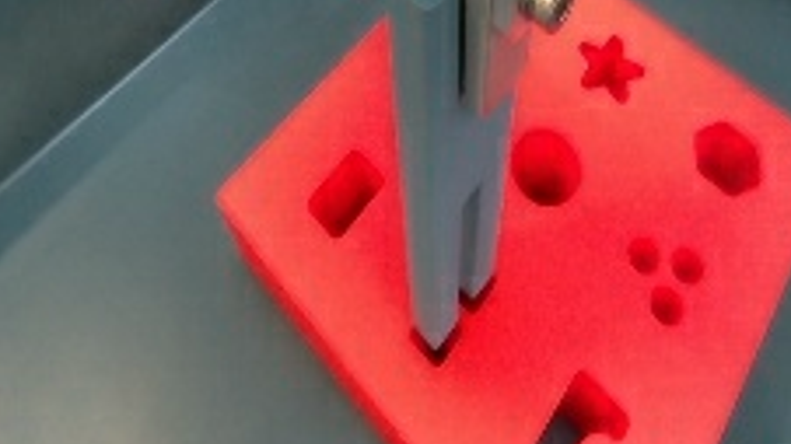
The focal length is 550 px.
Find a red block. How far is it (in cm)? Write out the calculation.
Location: (568, 431)
Endpoints: (390, 438), (744, 84)
Apparent size = sqrt((744 - 390)^2 + (438 - 84)^2) = 501 px
Actual size: about 23.7 cm
Depth = focal length * actual size / apparent size = 550 * 23.7 / 501 = 26.0 cm
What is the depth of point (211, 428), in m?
0.271
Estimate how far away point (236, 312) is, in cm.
29.6
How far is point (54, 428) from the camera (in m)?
0.271
